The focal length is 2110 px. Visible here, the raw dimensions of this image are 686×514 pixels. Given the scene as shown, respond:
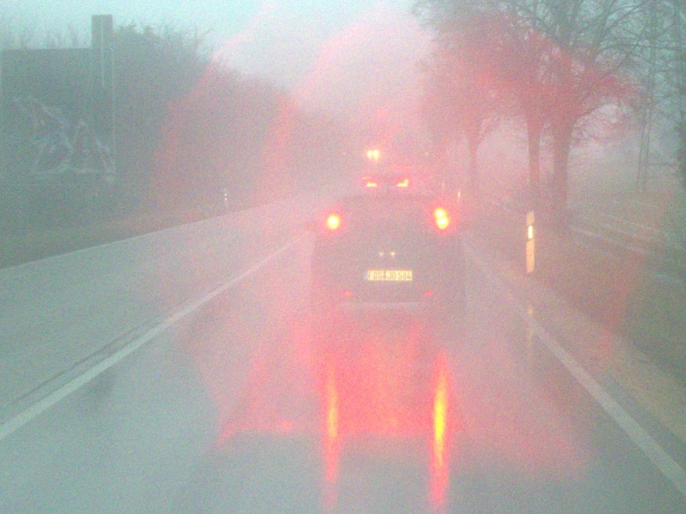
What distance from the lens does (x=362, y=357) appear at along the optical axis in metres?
21.4

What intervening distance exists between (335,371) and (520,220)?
12990 millimetres

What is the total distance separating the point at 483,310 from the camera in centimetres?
2139

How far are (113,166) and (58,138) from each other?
1.73 m

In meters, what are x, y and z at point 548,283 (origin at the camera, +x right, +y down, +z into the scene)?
(3.30, 0.42, 33.87)

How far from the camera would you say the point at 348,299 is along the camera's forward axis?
21.5m

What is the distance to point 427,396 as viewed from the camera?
70.2 ft

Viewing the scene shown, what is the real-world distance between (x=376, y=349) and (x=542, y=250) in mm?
12710

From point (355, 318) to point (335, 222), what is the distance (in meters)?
0.99

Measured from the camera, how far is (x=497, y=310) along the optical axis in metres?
21.4

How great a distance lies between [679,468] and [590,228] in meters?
22.5

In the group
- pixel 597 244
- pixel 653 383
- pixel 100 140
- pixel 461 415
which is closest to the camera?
pixel 653 383

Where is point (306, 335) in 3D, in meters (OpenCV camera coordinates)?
(-0.37, 0.79, 21.37)

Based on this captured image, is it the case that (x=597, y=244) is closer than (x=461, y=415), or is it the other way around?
(x=461, y=415)

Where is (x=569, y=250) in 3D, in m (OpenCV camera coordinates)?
(3.64, -0.10, 33.84)

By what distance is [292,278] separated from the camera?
2143cm

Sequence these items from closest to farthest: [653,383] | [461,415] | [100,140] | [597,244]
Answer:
[653,383] → [461,415] → [597,244] → [100,140]

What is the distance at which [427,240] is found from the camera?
843 inches

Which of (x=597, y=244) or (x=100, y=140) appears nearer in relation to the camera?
(x=597, y=244)

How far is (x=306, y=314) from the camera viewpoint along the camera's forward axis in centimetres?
2137

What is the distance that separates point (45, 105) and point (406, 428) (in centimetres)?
3975

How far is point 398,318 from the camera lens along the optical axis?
21.3 meters

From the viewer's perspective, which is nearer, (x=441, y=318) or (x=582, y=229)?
(x=441, y=318)
